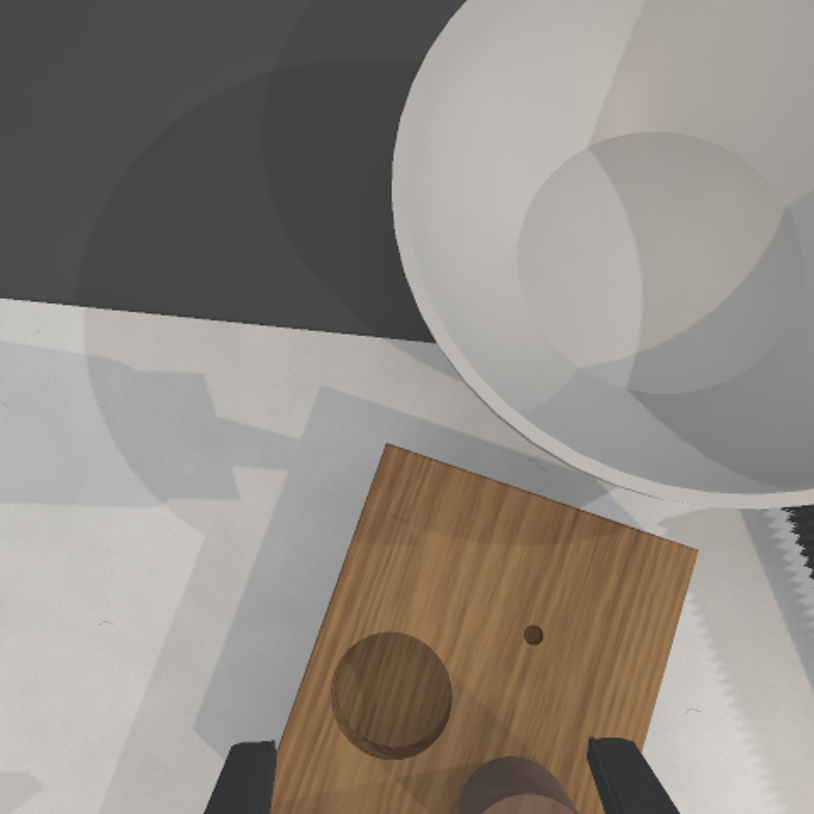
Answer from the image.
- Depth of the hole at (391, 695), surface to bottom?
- about 1.2 centimetres
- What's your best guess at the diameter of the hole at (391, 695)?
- about 2.8 centimetres
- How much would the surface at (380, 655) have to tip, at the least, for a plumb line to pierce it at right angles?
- about 0°
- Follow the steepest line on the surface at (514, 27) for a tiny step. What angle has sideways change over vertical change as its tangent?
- about 25°
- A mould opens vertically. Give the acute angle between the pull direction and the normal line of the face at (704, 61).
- about 46°
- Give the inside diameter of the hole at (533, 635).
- about 0.4 centimetres
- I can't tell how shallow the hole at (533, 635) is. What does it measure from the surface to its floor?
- about 0.7 centimetres
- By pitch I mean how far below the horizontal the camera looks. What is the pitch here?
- about 79°
